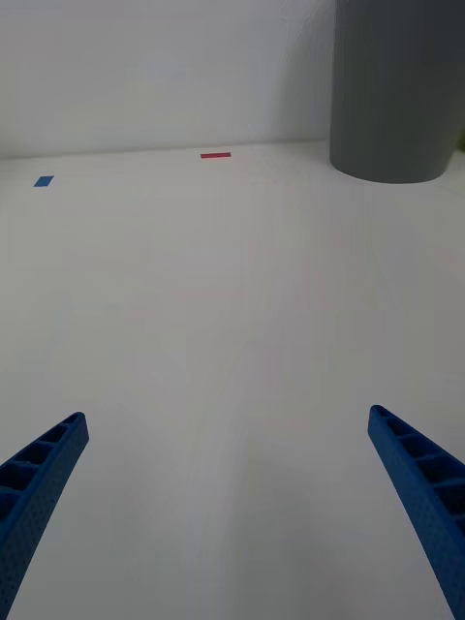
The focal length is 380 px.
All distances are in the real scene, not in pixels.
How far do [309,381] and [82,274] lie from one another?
0.730ft

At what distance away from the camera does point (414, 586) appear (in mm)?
158

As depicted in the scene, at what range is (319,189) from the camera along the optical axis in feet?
1.524

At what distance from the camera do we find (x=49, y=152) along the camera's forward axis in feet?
1.918

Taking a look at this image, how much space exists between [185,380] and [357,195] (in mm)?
327

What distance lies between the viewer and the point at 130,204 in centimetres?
44.8

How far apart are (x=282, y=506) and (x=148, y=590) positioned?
6.9 cm

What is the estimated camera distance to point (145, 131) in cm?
57.3

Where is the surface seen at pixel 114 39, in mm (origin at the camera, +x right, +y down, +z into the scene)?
(-152, -357, 493)

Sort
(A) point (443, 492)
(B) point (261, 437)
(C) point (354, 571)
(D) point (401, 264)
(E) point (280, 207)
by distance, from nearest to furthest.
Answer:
(A) point (443, 492), (C) point (354, 571), (B) point (261, 437), (D) point (401, 264), (E) point (280, 207)

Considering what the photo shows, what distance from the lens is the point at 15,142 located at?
57.2cm

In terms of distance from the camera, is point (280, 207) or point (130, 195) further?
point (130, 195)

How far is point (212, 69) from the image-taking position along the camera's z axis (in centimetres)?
52.5

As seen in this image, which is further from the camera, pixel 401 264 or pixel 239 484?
pixel 401 264

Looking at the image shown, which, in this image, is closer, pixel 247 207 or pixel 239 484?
pixel 239 484

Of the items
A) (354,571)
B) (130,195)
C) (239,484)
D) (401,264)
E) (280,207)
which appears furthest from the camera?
(130,195)

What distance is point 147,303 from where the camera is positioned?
307 mm

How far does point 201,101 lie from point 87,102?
16.3 cm

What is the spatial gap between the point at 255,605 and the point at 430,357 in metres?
0.181

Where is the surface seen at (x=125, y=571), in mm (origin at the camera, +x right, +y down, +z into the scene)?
(-46, 114, 166)

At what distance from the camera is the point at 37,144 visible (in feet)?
1.885

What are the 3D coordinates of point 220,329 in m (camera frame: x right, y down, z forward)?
(-0.008, 0.013, 0.281)

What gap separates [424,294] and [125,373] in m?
0.238
